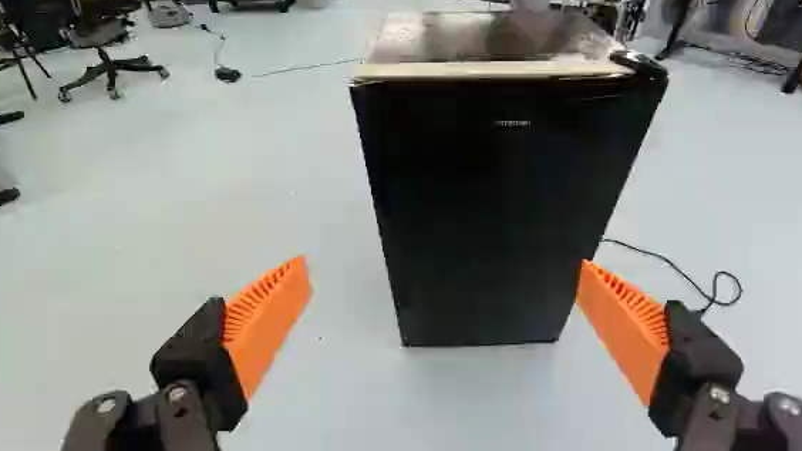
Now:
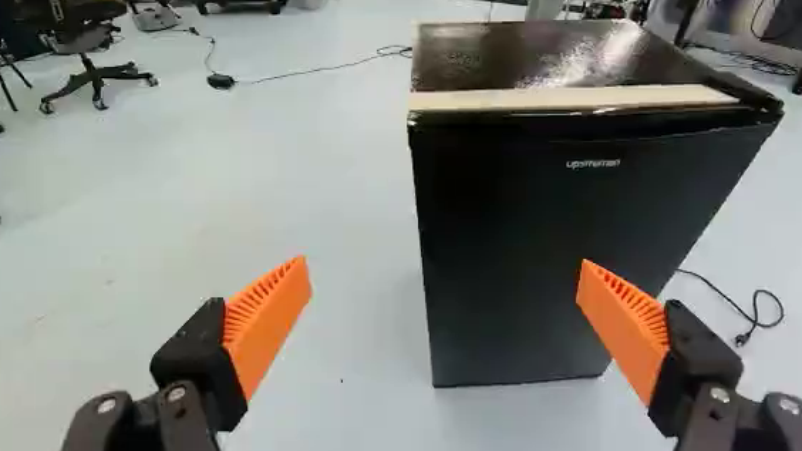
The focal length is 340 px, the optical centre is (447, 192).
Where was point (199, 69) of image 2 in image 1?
[208, 62]
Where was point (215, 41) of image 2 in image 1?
[225, 38]
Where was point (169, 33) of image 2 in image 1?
[182, 29]
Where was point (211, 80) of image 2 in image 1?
[218, 73]
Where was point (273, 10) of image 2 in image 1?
[282, 9]
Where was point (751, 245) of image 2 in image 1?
[719, 232]
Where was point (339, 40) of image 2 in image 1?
[342, 37]
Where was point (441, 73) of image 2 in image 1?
[389, 49]
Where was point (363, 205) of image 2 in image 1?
[352, 188]
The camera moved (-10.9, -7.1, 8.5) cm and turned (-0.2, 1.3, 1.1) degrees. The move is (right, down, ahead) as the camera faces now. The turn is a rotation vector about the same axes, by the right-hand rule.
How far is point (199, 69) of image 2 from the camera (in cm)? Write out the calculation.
In image 1: (208, 62)
Lens distortion: small
Corrected for the turn = (208, 62) rotated by (0.2, -1.3, -1.1) degrees = (193, 63)
Parallax in x = 193 - 199 = -6 px, too small to triangulate
Estimated depth ≈ 270.1 cm
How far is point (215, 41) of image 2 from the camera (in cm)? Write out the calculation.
In image 1: (225, 38)
Lens distortion: small
Corrected for the turn = (225, 38) rotated by (0.2, -1.3, -1.1) degrees = (210, 39)
Parallax in x = 210 - 215 = -5 px, too small to triangulate
Estimated depth ≈ 324.1 cm
